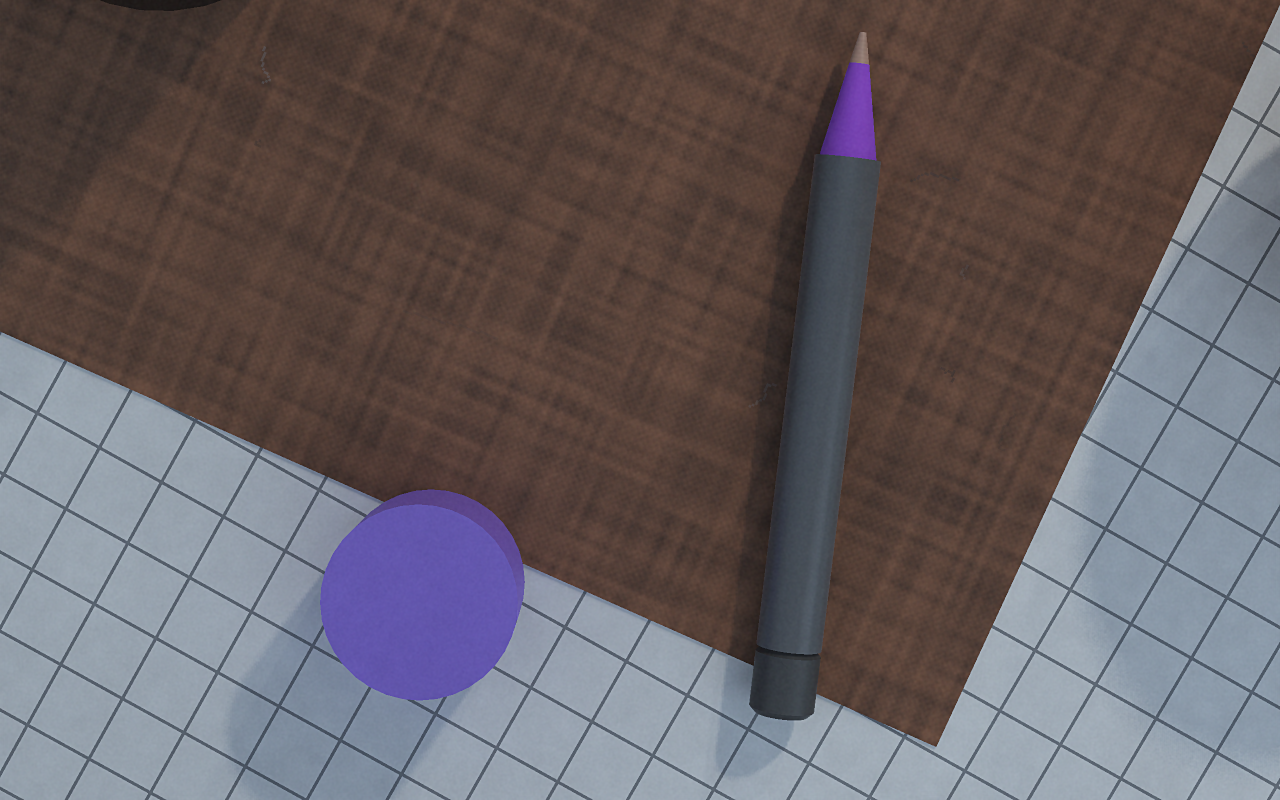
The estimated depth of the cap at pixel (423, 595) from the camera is 13.6 inches.
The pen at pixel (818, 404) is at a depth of 13.9 inches.
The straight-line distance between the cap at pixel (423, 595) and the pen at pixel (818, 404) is 2.7 inches.
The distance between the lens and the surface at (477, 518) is 13.7 inches.
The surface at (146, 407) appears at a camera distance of 14.4 inches.
